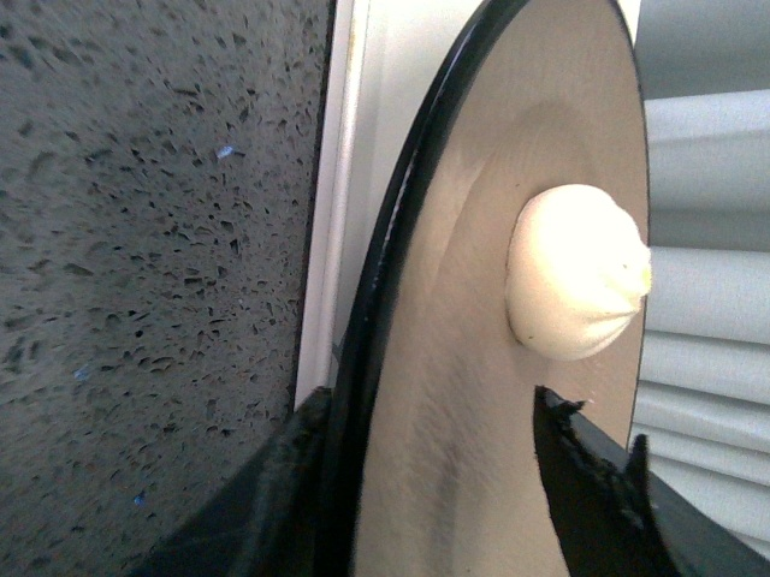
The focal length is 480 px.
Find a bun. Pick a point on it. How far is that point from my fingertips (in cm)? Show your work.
Where the fingertips would meet: at (423, 401), depth ~ 10.0 cm
Bun: at (578, 271), depth ~ 13.7 cm
Forward = object depth - fingertip depth = 13.7 - 10.0 = 3.7 cm
Right of the fingertips ~ 4.7 cm
Down from the fingertips ~ -2.9 cm
Total distance = sqrt(forward**2 + right**2 + down**2) = sqrt(3.7**2 + 4.7**2 + (-2.9)**2) = 6.6 cm
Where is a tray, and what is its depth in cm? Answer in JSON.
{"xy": [362, 180], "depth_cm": 12.1}
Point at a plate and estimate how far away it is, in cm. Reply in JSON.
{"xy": [481, 302], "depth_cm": 13.7}
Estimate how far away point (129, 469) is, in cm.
8.8
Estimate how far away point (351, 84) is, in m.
0.11
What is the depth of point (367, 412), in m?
0.07
